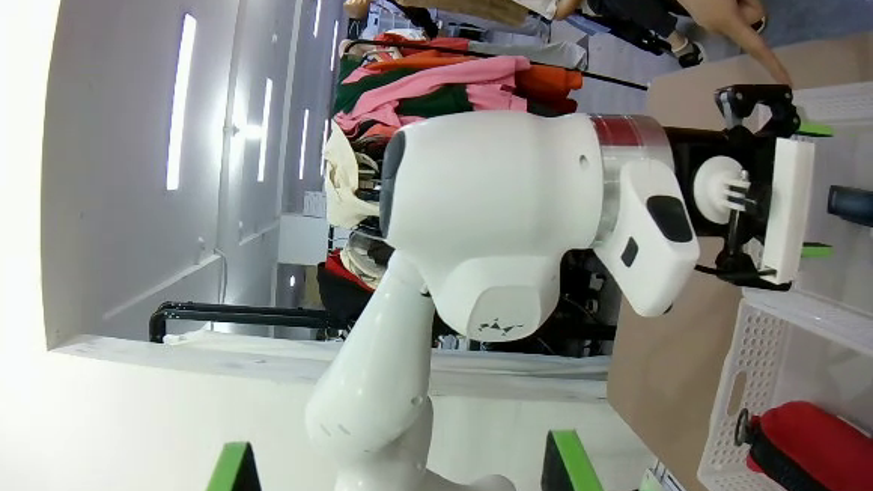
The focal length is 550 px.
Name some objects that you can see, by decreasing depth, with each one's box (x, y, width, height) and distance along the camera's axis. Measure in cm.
1. orange garment: [367, 51, 216, 62], 174.6 cm
2. dark green garment: [333, 57, 141, 60], 169.7 cm
3. pink garment: [334, 56, 196, 80], 168.0 cm
4. white plastic box: [793, 83, 80, 230], 39.8 cm
5. dark blue object: [828, 185, 45, 42], 35.1 cm

